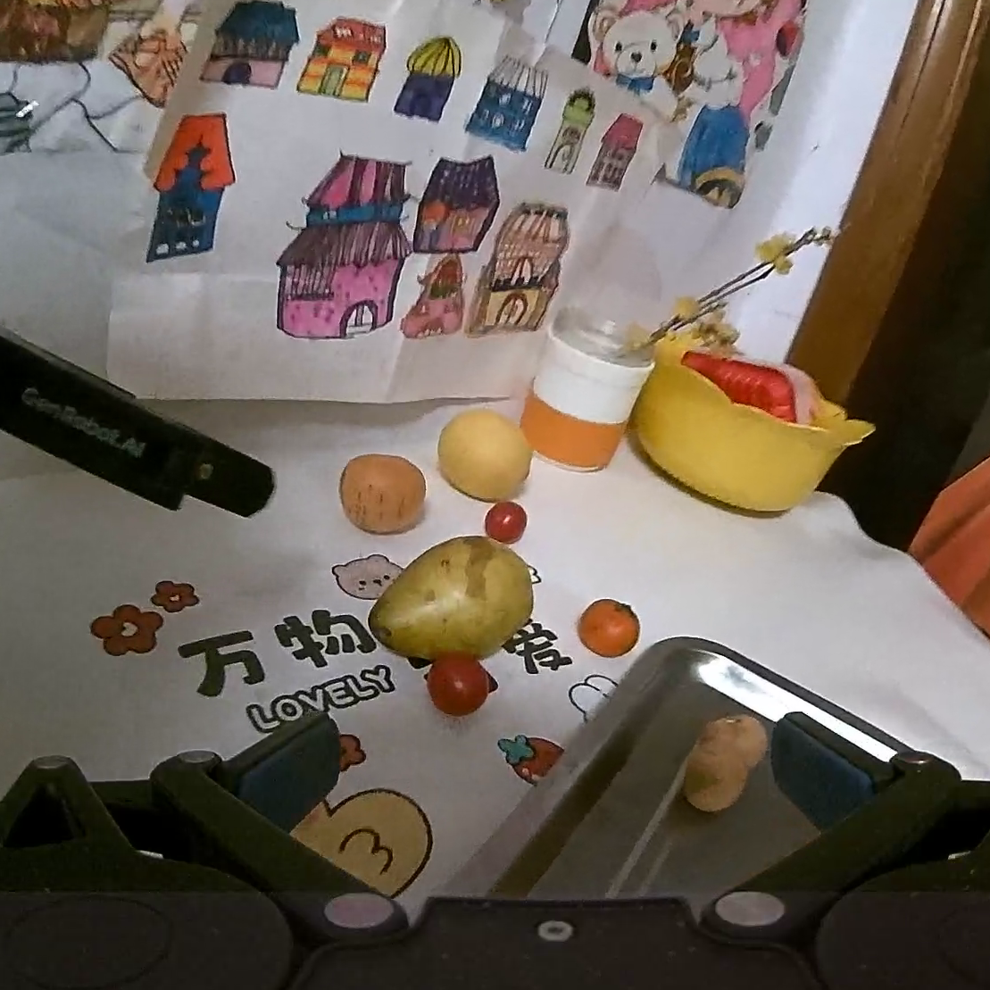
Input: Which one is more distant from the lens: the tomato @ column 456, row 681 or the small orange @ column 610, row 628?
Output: The small orange, by depth.
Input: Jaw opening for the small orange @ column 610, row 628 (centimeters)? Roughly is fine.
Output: About 3cm, judging by the image.
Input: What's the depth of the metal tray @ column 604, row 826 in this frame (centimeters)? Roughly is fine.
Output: I'd estimate 24cm.
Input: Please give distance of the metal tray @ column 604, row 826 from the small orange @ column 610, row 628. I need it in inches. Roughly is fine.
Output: That's roughly 4in.
